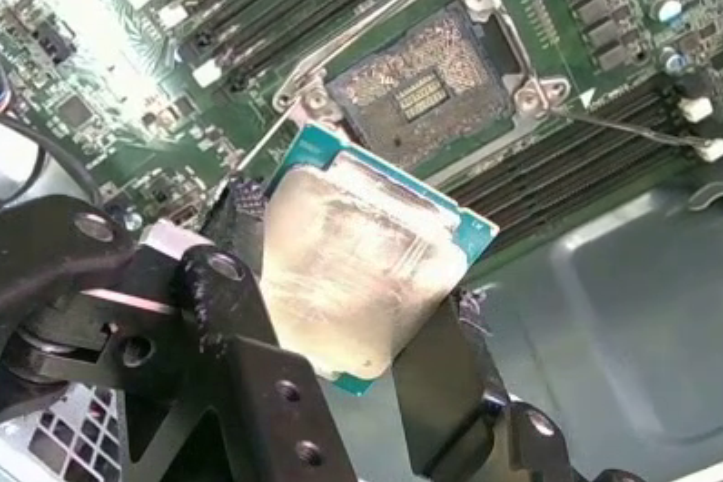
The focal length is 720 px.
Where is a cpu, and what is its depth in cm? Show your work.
Position in the image: (355, 261)
Edges: (264, 213), (429, 312)
Span in the image = sqrt((429 - 264)**2 + (312 - 213)**2) = 192 px
True span ~ 4.1 cm
Distance = focal length * true span / span in the image = 720 * 4.1 / 192 = 15.4 cm
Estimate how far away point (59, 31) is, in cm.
27.7
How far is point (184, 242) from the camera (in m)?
0.12
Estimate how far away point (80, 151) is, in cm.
30.6
